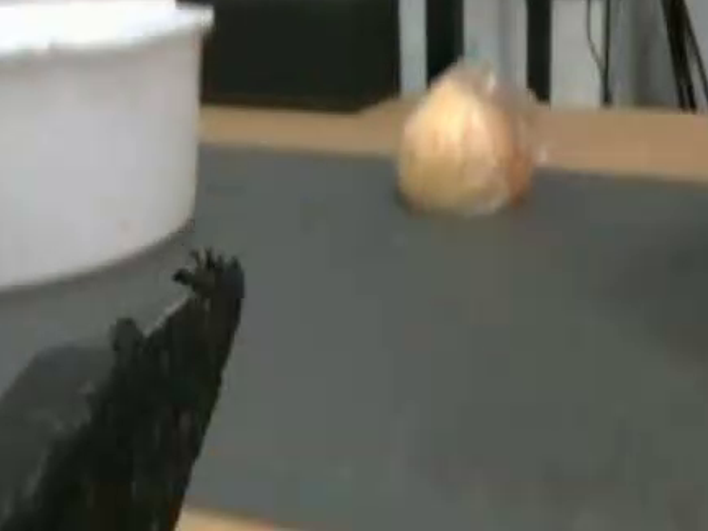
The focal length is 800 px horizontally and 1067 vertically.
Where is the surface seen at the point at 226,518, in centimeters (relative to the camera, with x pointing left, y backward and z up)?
(4.0, -27.5, -6.3)

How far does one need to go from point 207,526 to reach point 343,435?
0.058 m

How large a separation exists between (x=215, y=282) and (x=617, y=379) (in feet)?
0.779

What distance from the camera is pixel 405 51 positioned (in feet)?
3.738

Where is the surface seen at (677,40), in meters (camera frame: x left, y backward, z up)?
(-1.186, -2.773, 0.628)

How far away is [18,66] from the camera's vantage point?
391mm

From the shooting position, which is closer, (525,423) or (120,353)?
(120,353)

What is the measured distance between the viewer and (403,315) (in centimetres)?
39.1

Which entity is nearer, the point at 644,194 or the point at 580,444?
the point at 580,444

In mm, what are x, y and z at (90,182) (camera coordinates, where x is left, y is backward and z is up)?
(126, -428, 31)

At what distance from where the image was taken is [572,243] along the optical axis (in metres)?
0.456

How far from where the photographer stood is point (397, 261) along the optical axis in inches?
17.76

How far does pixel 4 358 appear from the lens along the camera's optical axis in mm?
392

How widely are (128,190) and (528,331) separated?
8.61 inches

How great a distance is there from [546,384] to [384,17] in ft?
1.921

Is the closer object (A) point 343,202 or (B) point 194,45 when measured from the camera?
(B) point 194,45

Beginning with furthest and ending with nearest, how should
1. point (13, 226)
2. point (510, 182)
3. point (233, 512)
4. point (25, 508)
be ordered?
1. point (510, 182)
2. point (13, 226)
3. point (233, 512)
4. point (25, 508)

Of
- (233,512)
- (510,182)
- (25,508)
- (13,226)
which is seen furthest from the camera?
(510,182)

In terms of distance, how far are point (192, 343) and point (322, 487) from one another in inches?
6.87

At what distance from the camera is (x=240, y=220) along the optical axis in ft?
1.758

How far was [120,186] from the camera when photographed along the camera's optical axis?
442 mm

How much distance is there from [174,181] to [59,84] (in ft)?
0.285

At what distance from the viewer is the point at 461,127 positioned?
1.629 ft
